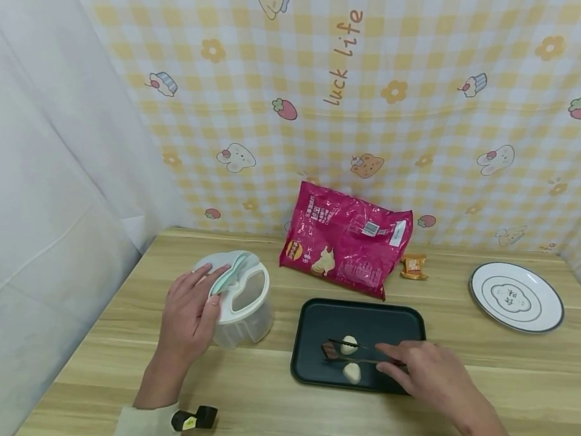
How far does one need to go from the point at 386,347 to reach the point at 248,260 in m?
0.261

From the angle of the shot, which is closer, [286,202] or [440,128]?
[440,128]

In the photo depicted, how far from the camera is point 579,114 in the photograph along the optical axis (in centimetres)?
43.6

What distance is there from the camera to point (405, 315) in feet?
1.820

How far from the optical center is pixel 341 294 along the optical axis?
60.4 cm

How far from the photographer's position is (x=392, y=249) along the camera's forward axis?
0.570m

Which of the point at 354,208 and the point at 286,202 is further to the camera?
the point at 286,202

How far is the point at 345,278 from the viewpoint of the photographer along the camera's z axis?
0.601 meters

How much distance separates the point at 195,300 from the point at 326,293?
276 mm

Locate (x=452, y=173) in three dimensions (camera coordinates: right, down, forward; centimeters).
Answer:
(32.4, -9.9, 55.3)

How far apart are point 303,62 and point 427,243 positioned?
0.523 meters

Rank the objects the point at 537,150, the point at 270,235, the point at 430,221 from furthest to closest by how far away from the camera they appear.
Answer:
the point at 270,235 > the point at 430,221 > the point at 537,150

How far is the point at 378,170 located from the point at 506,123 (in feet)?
0.783

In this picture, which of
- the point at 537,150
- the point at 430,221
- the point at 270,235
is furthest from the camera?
the point at 270,235

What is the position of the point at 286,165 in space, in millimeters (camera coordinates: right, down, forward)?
(-7, -119, 610)

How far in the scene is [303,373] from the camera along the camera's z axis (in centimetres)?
49.2

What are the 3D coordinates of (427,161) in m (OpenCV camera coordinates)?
(0.275, -0.126, 0.561)

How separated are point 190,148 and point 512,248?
77.5cm

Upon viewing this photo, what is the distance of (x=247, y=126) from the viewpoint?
1.779 feet

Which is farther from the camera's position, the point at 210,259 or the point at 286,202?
the point at 286,202

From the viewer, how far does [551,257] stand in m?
0.656

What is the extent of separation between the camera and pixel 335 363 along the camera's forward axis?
0.500 meters

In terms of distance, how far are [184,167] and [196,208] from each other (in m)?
0.131
